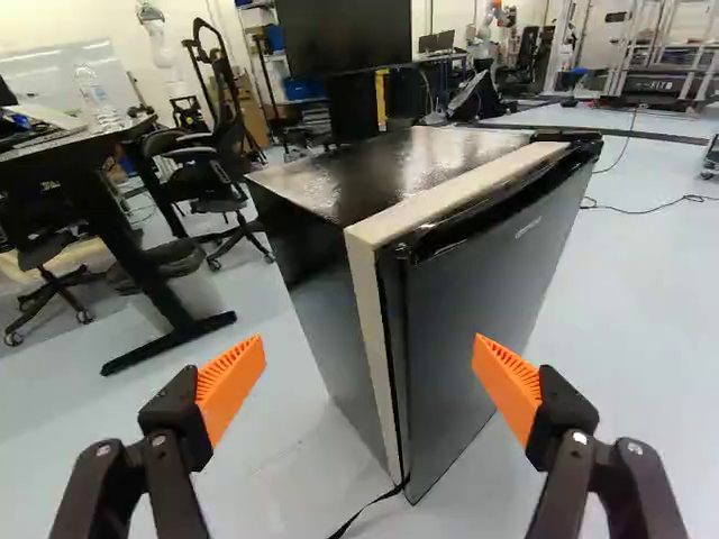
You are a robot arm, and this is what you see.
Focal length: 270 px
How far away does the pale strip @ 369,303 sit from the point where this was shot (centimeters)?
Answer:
about 30.9 cm
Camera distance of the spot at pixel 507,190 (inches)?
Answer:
about 12.9 in
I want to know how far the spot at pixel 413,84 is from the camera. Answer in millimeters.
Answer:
about 3706 mm
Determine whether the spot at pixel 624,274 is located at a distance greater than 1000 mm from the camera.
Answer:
yes
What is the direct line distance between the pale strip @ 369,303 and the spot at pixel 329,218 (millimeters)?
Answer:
about 106 mm
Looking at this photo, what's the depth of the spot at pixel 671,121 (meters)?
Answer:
about 3.605 m
